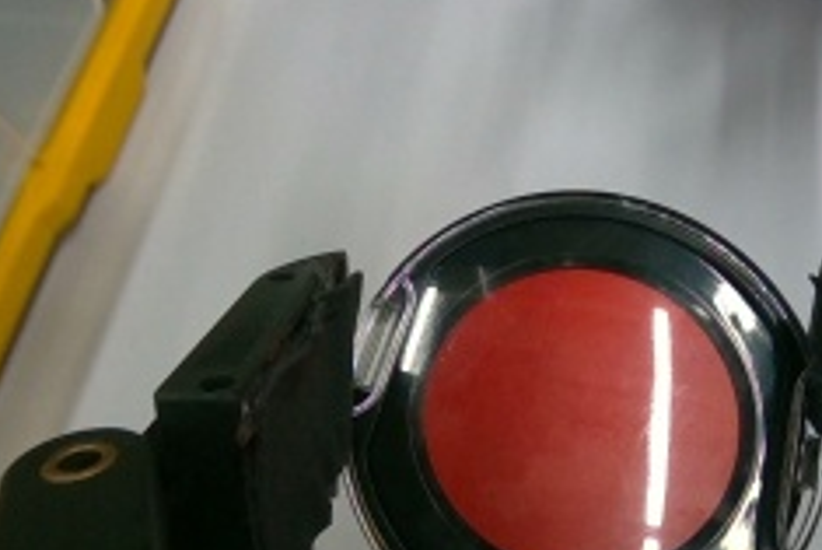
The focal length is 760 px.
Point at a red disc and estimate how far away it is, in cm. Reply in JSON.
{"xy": [578, 394], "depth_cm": 8.5}
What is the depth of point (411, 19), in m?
0.350
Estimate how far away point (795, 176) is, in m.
0.302
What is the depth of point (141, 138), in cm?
33.0
